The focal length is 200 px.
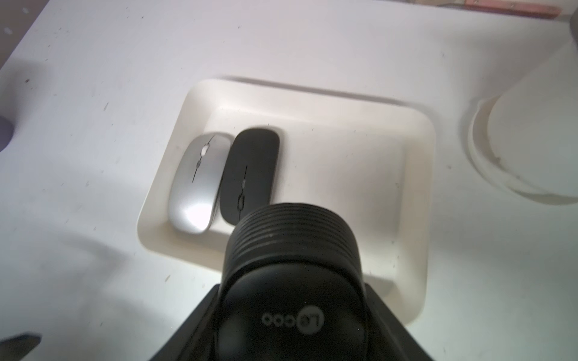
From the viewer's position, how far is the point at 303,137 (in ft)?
0.822

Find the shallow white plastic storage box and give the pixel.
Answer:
(416,188)

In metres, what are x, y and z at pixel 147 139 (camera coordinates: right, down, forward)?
(-0.191, -0.050, 0.273)

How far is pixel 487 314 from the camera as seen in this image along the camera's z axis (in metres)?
0.189

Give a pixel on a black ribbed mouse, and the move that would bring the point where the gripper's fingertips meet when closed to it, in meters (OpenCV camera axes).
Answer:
(293, 293), offset (0.001, -0.016, -0.029)

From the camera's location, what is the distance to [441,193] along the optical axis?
219 mm

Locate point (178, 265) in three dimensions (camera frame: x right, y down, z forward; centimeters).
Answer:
(-12.2, 9.0, 22.6)

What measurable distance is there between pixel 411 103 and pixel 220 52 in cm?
27.5

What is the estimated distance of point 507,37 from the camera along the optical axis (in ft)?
0.862

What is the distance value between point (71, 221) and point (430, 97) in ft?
1.535

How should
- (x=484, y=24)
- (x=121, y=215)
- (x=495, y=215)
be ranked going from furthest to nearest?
(x=484, y=24) → (x=121, y=215) → (x=495, y=215)

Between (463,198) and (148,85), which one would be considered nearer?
(463,198)

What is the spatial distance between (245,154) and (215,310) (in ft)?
0.553

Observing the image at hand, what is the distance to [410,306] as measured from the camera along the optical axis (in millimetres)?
193

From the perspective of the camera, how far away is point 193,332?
0.221ft

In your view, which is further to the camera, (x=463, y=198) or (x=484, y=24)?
(x=484, y=24)

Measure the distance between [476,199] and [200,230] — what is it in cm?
29.9

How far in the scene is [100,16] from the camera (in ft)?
1.145

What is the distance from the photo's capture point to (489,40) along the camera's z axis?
26.4 cm
